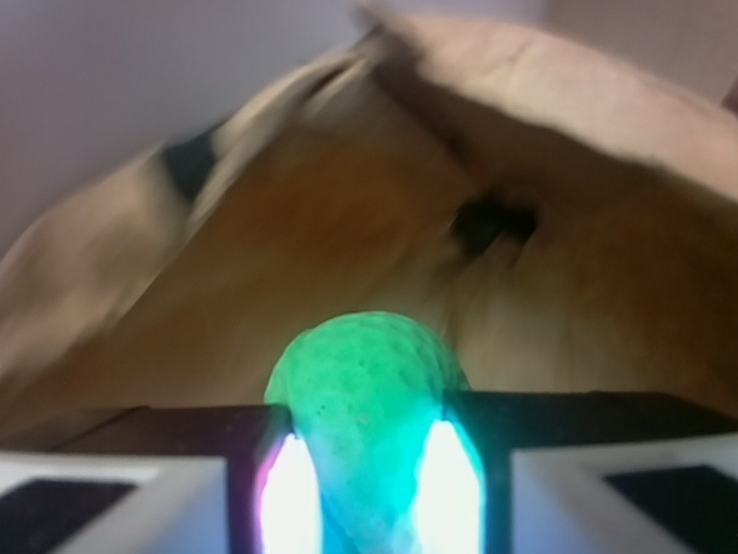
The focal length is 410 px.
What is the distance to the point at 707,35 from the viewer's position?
13.2cm

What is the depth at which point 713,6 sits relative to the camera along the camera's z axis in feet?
0.400

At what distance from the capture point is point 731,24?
122mm

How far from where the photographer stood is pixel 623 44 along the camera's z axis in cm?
16.0

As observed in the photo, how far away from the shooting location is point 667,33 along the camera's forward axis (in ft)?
0.467
